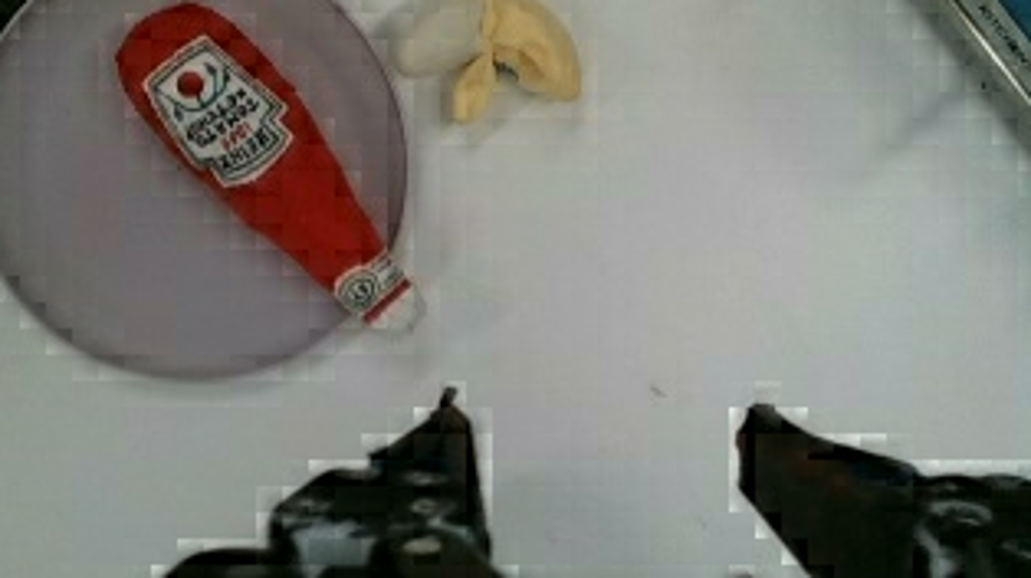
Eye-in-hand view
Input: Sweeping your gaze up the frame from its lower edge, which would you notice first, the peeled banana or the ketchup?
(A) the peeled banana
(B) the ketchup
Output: B
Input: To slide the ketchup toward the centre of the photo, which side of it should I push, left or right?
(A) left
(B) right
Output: A
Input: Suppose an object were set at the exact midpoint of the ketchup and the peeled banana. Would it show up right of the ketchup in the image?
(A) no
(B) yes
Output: B
